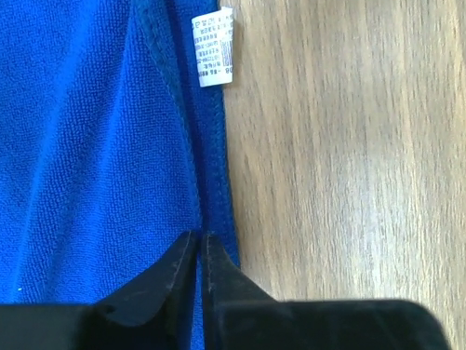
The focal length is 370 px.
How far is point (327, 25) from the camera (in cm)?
13.4
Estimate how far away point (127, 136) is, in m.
0.15
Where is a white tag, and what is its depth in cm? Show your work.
Pixel: (213, 47)
Edge pixels: (212, 12), (212, 86)
Size in the image = 86 - 12 = 74 px
Real size ≈ 2.6 cm
Depth = focal length · real size / size in the image = 370 · 2.6 / 74 = 13.0 cm
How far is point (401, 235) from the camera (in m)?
0.15
